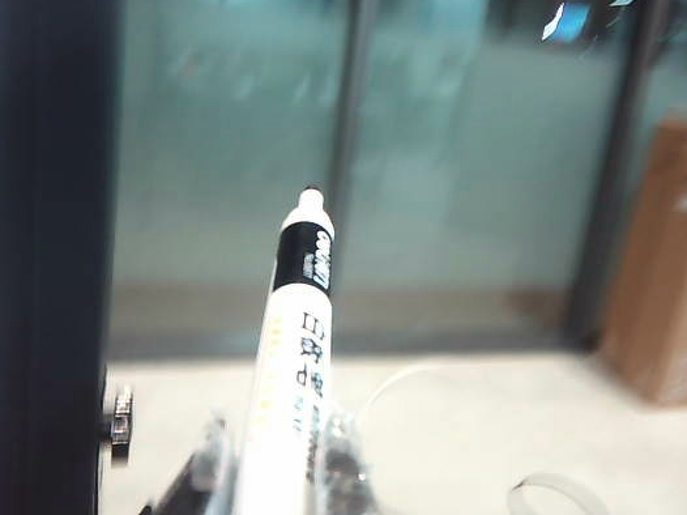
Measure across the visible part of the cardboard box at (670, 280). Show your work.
Physical size ≈ 76.2 cm
Opposite edges: (670, 118), (670, 405)
Apparent size = 405 - 118 = 287 px
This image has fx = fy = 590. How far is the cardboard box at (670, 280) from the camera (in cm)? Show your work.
Distance from the camera = focal length * physical size / apparent size = 590 * 76.2 / 287 = 156.6 cm
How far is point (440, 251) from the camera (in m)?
1.839
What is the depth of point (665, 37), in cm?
167.3
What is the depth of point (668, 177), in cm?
158.0
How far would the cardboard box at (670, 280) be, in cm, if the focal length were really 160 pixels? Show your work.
Distance from the camera = focal length * physical size / apparent size = 160 * 76.2 / 287 = 42.5 cm
